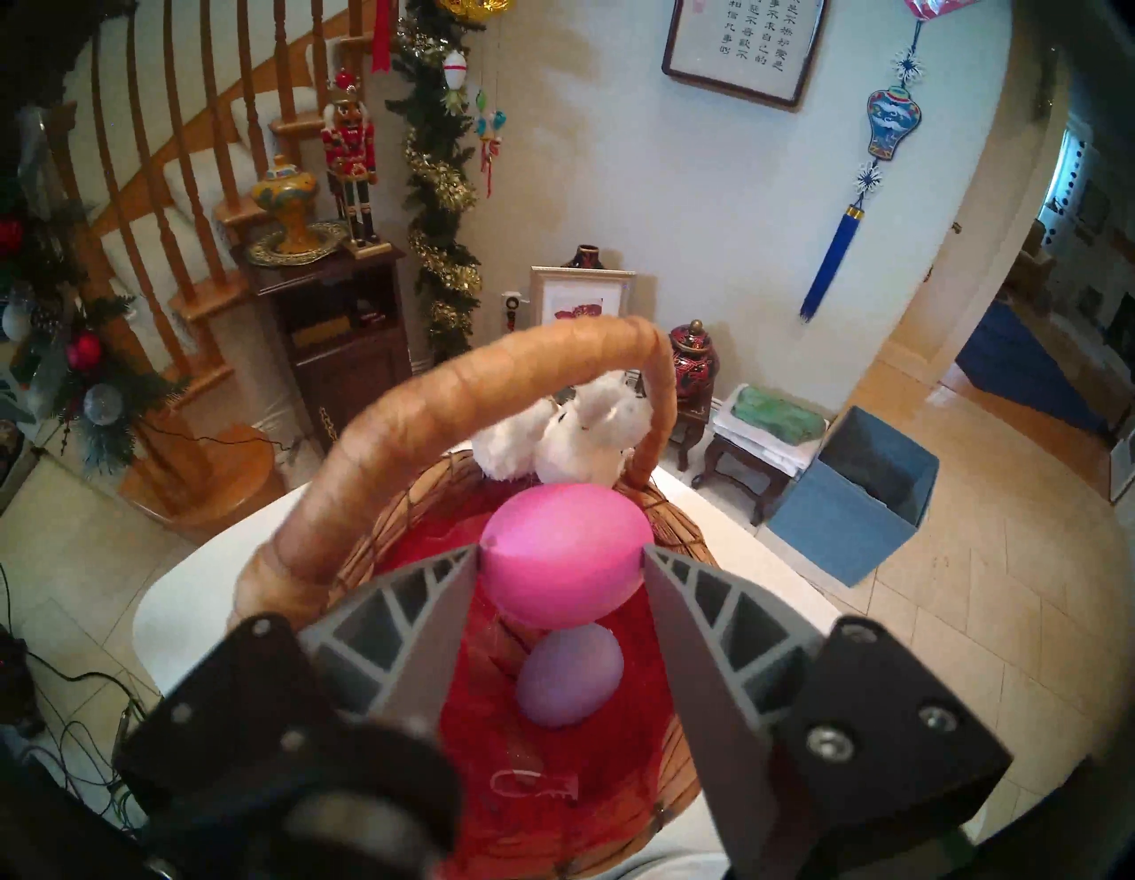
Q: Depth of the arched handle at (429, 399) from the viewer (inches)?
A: 2.7 inches
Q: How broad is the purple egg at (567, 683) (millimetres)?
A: 52 millimetres
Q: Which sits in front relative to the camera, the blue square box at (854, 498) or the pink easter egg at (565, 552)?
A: the pink easter egg
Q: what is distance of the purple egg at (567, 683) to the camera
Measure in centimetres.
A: 17.9 centimetres
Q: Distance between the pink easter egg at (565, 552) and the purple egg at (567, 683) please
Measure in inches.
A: 4.1 inches
